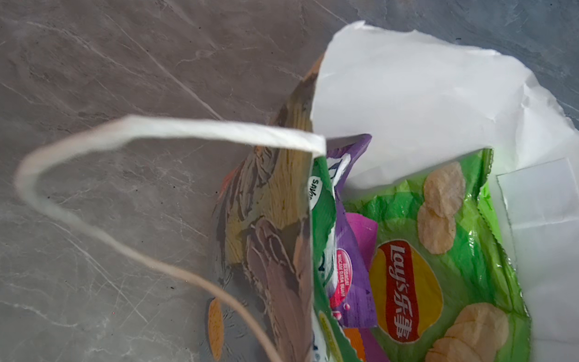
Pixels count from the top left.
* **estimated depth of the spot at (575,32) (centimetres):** 55.9
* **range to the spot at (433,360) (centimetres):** 20.9
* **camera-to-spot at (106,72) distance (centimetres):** 40.8
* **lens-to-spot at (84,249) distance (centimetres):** 34.1
